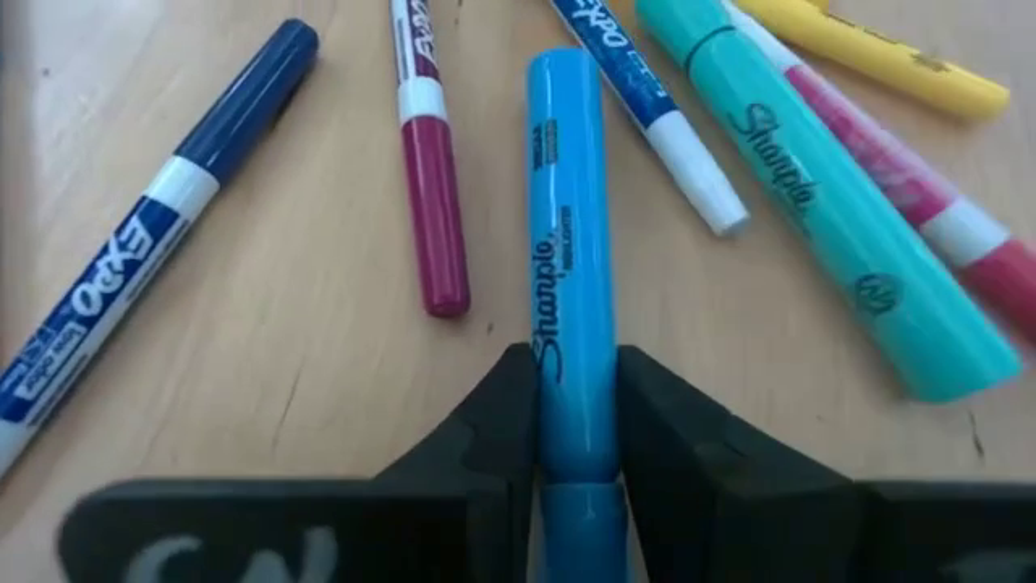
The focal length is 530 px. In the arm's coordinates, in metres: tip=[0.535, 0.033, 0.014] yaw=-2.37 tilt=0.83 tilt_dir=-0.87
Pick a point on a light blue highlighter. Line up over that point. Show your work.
Light blue highlighter: pixel (573, 266)
Going straight down, the gripper lands at: (566, 382)
Offset right in the image: about -0.002 m
Offset up in the image: about 0.016 m
Image right, in the arm's axes = (cos(yaw), sin(yaw)) = (cos(-2.37), sin(-2.37)) = (-0.717, -0.697)
Image up, in the arm's axes = (-sin(yaw), cos(yaw)) = (0.697, -0.717)
Move = offset right * image right + offset up * image up = -0.002 * (-0.717, -0.697) + 0.016 * (0.697, -0.717) = (0.013, -0.010) m
Goal = tip + move = (0.535, 0.033) + (0.013, -0.010) = (0.548, 0.023) m
Distance to move = sqrt(0.013^2 + (-0.010)^2) = 0.016 m
Lined up before the move (within 0.02 m)? 0.016 < 0.02, so yes
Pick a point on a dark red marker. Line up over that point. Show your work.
Dark red marker: pixel (424, 162)
Going straight down, the gripper lands at: (566, 382)
Offset right in the image: about -0.031 m
Offset up in the image: about 0.044 m
Image right, in the arm's axes = (cos(yaw), sin(yaw)) = (cos(-2.37), sin(-2.37)) = (-0.717, -0.697)
Image up, in the arm's axes = (-sin(yaw), cos(yaw)) = (0.697, -0.717)
Move = offset right * image right + offset up * image up = -0.031 * (-0.717, -0.697) + 0.044 * (0.697, -0.717) = (0.053, -0.010) m
Goal = tip + move = (0.535, 0.033) + (0.053, -0.010) = (0.588, 0.023) m
Distance to move = sqrt(0.053^2 + (-0.010)^2) = 0.054 m
Lined up before the move (within 0.02 m)? 0.054 >= 0.02, so no
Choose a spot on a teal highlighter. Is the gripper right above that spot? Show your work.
Teal highlighter: pixel (826, 219)
Going straight down, the gripper lands at: (566, 382)
Offset right in the image: about 0.055 m
Offset up in the image: about 0.032 m
Image right, in the arm's axes = (cos(yaw), sin(yaw)) = (cos(-2.37), sin(-2.37)) = (-0.717, -0.697)
Image up, in the arm's axes = (-sin(yaw), cos(yaw)) = (0.697, -0.717)
Move = offset right * image right + offset up * image up = 0.055 * (-0.717, -0.697) + 0.032 * (0.697, -0.717) = (-0.017, -0.061) m
Goal = tip + move = (0.535, 0.033) + (-0.017, -0.061) = (0.518, -0.028) m
Distance to move = sqrt((-0.017)^2 + (-0.061)^2) = 0.063 m
Lined up (within 0.02 m)? 0.063 >= 0.02, so no
